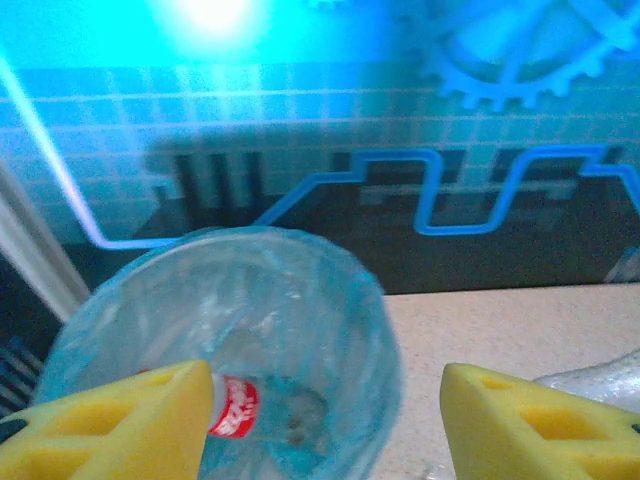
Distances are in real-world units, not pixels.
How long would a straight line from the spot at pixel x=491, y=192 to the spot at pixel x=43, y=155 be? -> 57.8 cm.
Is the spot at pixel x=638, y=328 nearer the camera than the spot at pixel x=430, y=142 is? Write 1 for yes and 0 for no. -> 0
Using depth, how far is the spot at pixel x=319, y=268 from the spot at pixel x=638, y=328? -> 61.6 cm.
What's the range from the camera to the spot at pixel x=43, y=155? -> 45.5 cm.
